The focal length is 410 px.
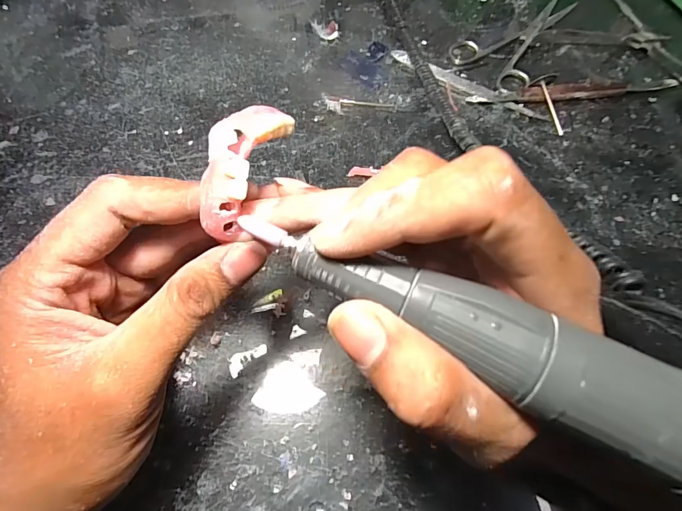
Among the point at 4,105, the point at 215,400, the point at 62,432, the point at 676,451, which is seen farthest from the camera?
the point at 4,105

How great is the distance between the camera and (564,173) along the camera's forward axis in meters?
0.298

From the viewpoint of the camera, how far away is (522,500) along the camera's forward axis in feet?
0.705

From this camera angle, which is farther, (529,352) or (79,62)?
(79,62)

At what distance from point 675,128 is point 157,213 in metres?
0.378

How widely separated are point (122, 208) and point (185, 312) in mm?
41

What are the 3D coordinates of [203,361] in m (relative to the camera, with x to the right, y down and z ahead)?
(-0.077, 0.058, 0.229)

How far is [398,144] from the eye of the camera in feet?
0.980

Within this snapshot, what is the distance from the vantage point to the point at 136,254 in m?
0.151

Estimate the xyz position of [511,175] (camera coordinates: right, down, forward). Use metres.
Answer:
(0.040, -0.019, 0.097)

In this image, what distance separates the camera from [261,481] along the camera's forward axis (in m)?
0.209

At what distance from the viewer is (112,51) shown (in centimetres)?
32.1

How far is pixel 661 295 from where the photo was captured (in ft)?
0.873

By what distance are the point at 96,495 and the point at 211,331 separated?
10.5 centimetres

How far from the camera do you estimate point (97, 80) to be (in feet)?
1.007

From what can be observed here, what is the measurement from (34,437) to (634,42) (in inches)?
18.95

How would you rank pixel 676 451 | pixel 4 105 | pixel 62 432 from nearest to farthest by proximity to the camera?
pixel 676 451 → pixel 62 432 → pixel 4 105

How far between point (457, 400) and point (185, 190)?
4.15 inches

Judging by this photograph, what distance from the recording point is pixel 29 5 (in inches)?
13.45

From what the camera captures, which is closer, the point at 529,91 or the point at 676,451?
the point at 676,451

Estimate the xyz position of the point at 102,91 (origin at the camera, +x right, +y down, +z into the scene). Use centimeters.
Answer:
(-18.8, -13.0, 30.3)

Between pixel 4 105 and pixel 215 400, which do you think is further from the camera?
pixel 4 105

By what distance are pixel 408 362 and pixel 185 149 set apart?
0.804 ft
